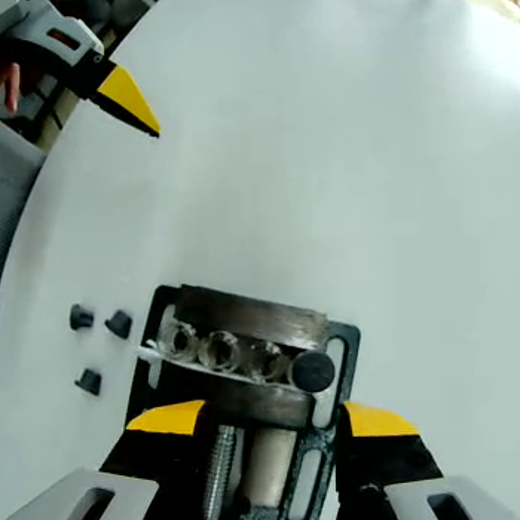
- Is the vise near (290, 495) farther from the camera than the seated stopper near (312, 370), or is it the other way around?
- The vise.
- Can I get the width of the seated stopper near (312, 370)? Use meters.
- 0.019 m.
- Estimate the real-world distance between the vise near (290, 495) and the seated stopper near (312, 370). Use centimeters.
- 9.9 cm.
